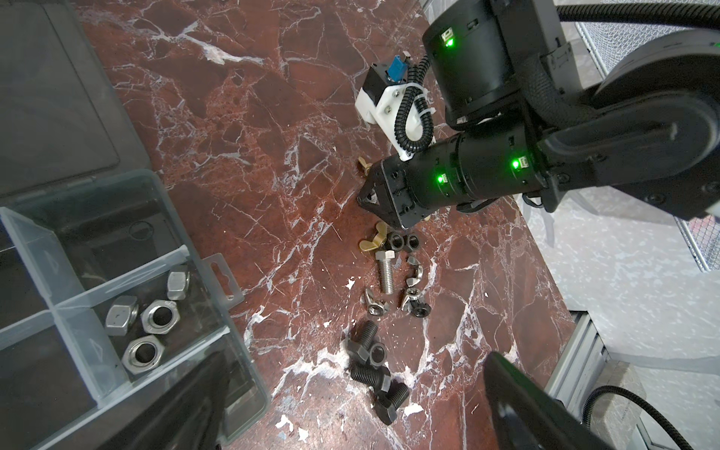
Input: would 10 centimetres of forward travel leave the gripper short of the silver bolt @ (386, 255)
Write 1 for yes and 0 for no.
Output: 1
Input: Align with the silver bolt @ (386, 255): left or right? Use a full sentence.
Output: Horizontally, the silver bolt @ (386, 255) is offset from the gripper to the right.
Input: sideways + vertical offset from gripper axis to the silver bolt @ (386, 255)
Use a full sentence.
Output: The sideways and vertical offset from the gripper's axis to the silver bolt @ (386, 255) is 3.7 centimetres to the right and 8.2 centimetres down.
